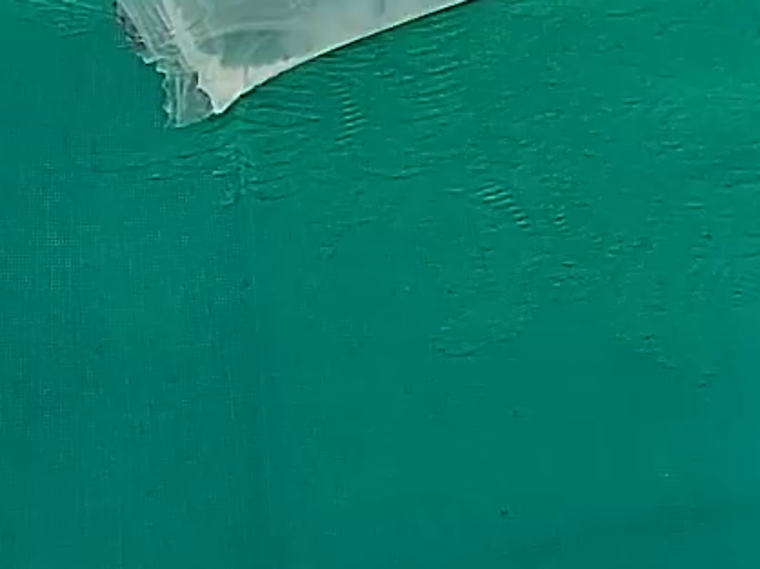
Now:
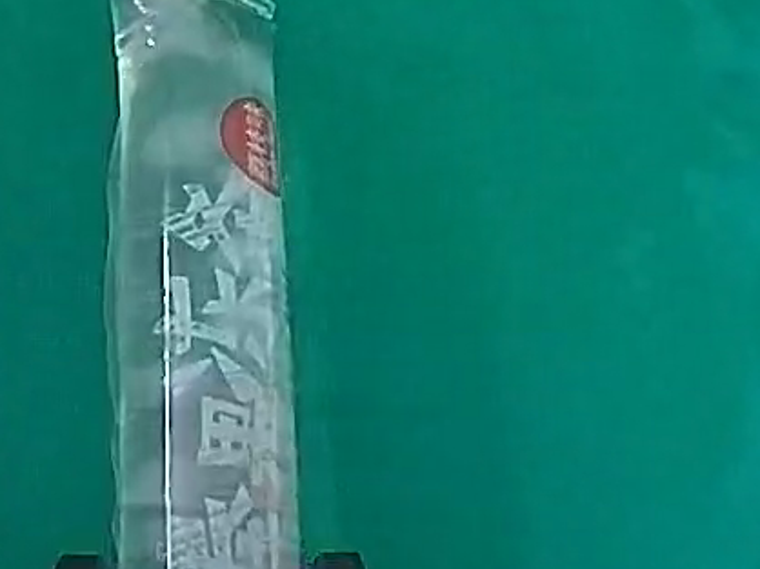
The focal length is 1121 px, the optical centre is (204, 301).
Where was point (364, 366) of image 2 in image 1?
[726, 461]
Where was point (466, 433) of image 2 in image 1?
out of view
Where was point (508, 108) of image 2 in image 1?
out of view
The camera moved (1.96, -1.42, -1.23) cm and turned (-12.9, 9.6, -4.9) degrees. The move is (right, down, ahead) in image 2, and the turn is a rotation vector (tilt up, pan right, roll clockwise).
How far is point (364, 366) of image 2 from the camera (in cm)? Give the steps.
In image 1: (726, 461)
Lens distortion: too large to triangulate
Depth ≈ 14.8 cm
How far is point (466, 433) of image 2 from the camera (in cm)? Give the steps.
In image 1: out of view, so can't triangulate
Depth ≈ 14.7 cm
